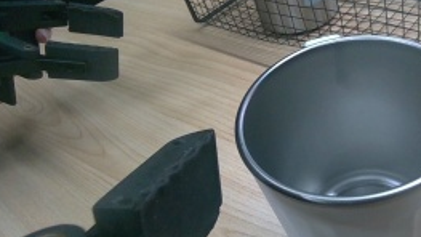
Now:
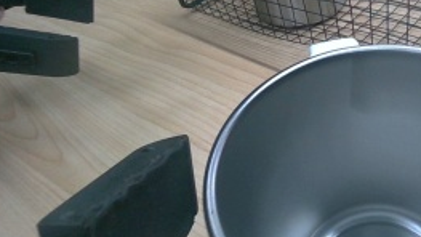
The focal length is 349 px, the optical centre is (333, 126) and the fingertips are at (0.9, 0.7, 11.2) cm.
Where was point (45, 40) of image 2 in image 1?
[94, 52]
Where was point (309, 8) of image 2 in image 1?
[306, 16]
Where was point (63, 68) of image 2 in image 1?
[107, 74]
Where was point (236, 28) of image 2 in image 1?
[243, 37]
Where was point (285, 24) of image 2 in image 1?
[286, 32]
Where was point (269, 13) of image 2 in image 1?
[272, 23]
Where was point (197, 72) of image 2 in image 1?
[212, 76]
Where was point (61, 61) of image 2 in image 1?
[106, 68]
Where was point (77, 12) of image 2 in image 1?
[111, 28]
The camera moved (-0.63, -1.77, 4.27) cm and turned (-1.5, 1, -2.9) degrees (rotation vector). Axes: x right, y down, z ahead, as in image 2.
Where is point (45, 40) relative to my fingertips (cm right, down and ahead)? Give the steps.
Match in image 1: (94, 52)
Lens distortion: small
Without the rotation = (94, 52) rotated by (1.5, -1, 2.9) degrees = (88, 29)
Disparity in x = 88 - 45 = 43 px
Pixels from centre = 88 - 333 = -245 px
Depth = (focal length × move right - pixels from centre × move ahead) / disparity = (349 × (-0.63) - (-245) × 4.27) / 43 = (-219.87 - (-1046.15)) / 43 = 826.28 / 43 = 19.2 cm
Right of the camera ≈ -16.0 cm
Down from the camera ≈ -4.8 cm
From the fingertips = (right, down, depth) - fingertips = (-16.0, -4.8, 19.2) - (0.9, 0.7, 11.2) = (-16.9, -5.5, 8.0) cm
Between the fingers? no
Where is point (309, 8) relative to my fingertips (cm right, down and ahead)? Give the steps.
Match in image 1: (306, 16)
Lens distortion: small
Without the rotation = (306, 16) rotated by (1.5, -1, 2.9) degrees = (305, 4)
Disparity in x = 305 - 309 = -4 px, too small to triangulate
Depth by eye ≈ 29.9 cm
Right of the camera = (x - centre x) × depth / focal length = (309 - 333) × 29.9 / 349 = -2.1 cm
Down from the camera = (y - centre y) × depth / focal length = (8 - 126) × 29.9 / 349 = -10.1 cm
From the fingertips = (right, down, depth) - fingertips = (-2.1, -10.1, 29.9) - (0.9, 0.7, 11.2) = (-3.0, -10.8, 18.7) cm
Between the fingers? no
